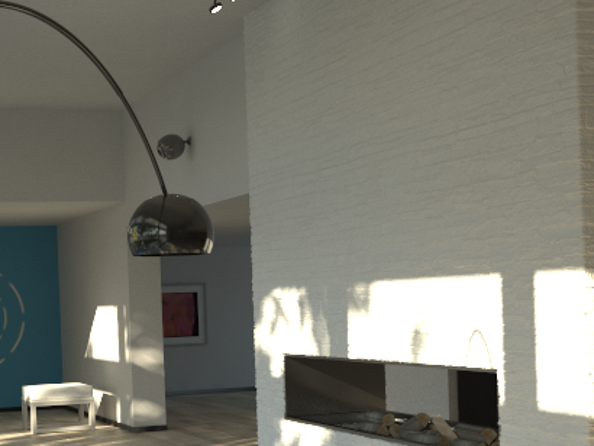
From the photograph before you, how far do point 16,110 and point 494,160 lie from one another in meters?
7.26

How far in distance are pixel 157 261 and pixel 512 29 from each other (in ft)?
24.0

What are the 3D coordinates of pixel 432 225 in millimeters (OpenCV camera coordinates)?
(627, 13, 6014)

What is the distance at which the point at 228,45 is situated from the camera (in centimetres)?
925

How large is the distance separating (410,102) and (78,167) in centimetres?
634

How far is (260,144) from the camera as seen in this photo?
8185 mm

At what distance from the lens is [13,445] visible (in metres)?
11.2

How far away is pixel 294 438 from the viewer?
25.1 feet

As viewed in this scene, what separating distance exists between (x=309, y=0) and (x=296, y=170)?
0.97 m

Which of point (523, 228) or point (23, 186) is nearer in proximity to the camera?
point (523, 228)

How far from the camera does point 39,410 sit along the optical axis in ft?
49.3

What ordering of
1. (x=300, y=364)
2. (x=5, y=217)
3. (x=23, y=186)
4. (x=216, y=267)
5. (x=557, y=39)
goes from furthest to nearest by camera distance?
(x=216, y=267) → (x=5, y=217) → (x=23, y=186) → (x=300, y=364) → (x=557, y=39)

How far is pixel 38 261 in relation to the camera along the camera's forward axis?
15.2 metres

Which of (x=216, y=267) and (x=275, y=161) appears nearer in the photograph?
(x=275, y=161)

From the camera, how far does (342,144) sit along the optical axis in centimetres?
697

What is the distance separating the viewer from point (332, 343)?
23.3ft

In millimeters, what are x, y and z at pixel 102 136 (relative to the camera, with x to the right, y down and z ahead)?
(-1831, -804, 12117)

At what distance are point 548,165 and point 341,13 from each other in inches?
86.4

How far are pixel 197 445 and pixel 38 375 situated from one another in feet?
16.1

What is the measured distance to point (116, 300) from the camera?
1257 centimetres

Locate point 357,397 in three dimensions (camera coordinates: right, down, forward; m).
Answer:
(0.38, 1.09, 8.01)

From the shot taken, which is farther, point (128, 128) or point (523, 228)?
point (128, 128)

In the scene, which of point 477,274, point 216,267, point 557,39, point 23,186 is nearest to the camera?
point 557,39
